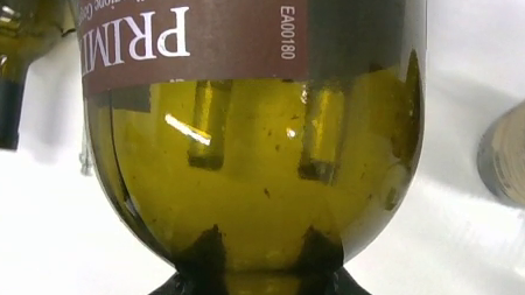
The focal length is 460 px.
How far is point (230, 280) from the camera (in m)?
0.091
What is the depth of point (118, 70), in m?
0.076
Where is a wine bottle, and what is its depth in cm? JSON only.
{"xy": [252, 44], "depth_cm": 6.9}
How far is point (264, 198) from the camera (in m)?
0.080
